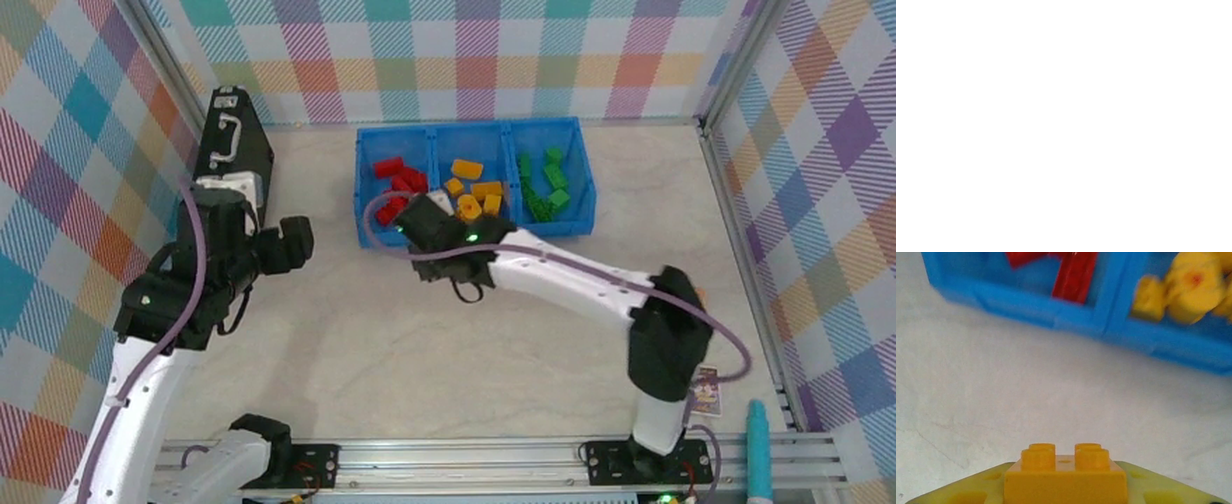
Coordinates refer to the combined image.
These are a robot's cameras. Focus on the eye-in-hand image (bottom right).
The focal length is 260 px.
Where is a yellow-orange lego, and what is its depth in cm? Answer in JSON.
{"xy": [1066, 487], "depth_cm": 6.7}
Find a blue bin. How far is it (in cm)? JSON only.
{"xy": [1050, 309], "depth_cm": 20.6}
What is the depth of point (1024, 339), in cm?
26.2
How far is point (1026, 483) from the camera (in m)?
0.067
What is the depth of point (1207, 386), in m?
0.248
